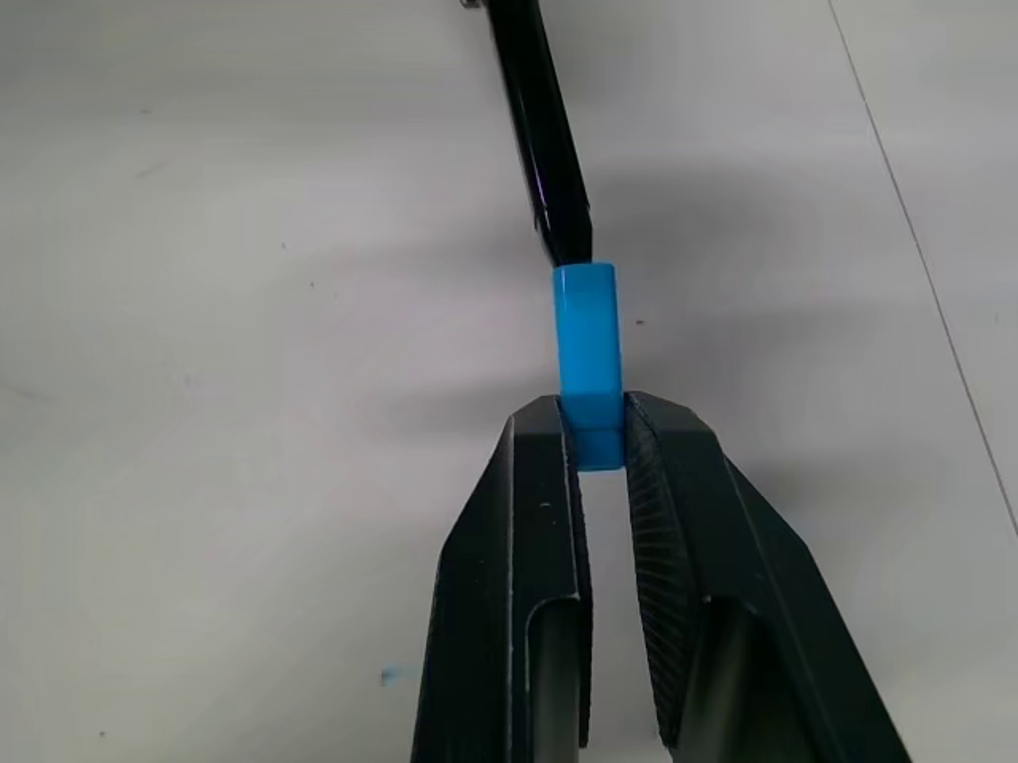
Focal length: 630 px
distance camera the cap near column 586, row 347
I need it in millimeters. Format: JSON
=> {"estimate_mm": 99}
